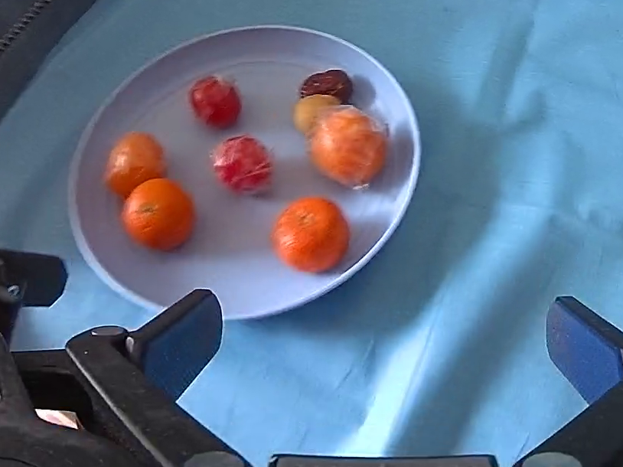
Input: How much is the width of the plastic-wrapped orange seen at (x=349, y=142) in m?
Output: Approx. 0.042 m
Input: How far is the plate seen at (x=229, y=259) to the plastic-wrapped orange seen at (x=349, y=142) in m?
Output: Approx. 0.086 m
